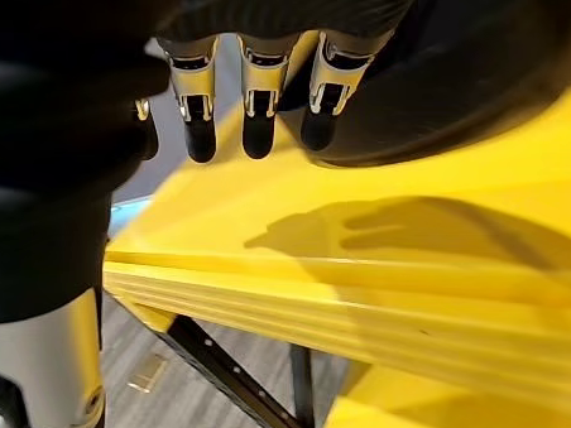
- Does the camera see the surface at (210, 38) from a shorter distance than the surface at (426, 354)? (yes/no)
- Yes.
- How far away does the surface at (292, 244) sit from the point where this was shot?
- 7.9 inches.
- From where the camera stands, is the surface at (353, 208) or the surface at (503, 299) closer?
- The surface at (503, 299).
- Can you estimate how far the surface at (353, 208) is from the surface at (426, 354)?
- 2.9 inches.
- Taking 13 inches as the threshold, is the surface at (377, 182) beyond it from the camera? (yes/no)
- No.
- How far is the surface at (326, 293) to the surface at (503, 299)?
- 2.5 inches.
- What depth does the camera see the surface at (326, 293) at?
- 6.7 inches.
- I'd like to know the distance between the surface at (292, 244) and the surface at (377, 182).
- 2.0 inches.
